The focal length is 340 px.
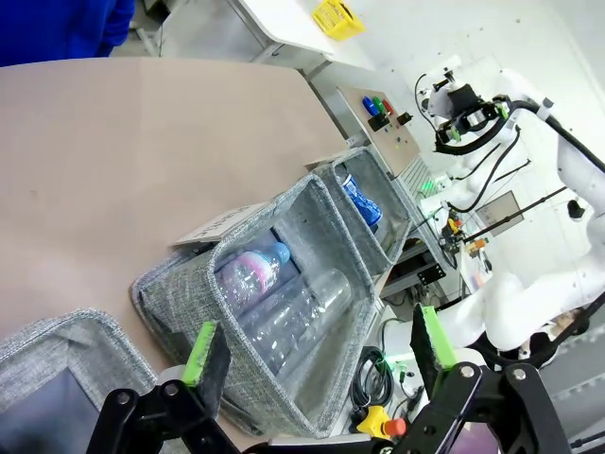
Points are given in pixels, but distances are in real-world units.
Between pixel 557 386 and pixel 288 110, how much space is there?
3.409 meters

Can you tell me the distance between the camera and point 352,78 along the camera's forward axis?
305.9cm

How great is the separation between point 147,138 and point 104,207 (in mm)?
130

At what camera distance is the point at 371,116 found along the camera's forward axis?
193.9 centimetres

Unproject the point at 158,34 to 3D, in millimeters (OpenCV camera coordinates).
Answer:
(-917, -1253, 1789)

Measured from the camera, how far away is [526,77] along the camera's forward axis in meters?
2.372

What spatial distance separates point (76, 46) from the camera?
39.9 cm

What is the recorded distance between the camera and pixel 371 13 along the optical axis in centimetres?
269.5

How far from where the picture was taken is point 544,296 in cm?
61.4

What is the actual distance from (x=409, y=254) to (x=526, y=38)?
7.362ft

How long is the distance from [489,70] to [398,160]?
61.95 inches

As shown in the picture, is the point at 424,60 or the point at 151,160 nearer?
the point at 151,160

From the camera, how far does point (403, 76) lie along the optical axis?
2856mm

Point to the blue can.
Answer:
(362, 200)

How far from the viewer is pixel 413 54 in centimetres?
273.4

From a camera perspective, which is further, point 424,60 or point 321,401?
point 424,60

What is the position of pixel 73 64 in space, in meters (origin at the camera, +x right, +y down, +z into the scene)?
(-0.312, -0.227, 0.351)

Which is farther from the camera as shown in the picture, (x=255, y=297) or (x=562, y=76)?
(x=562, y=76)
